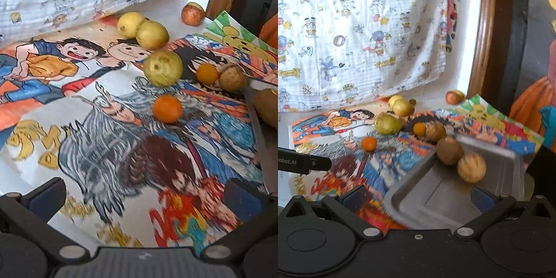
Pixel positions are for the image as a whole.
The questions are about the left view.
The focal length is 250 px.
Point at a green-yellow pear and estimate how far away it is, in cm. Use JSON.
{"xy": [163, 68], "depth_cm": 30.7}
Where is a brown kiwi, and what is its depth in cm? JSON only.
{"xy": [272, 107], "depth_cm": 30.5}
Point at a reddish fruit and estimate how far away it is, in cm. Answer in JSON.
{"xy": [193, 13], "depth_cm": 63.2}
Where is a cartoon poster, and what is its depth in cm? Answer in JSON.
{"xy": [42, 75], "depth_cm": 29.9}
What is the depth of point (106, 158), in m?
0.21
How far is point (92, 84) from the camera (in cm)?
30.3
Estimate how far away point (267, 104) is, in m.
0.31
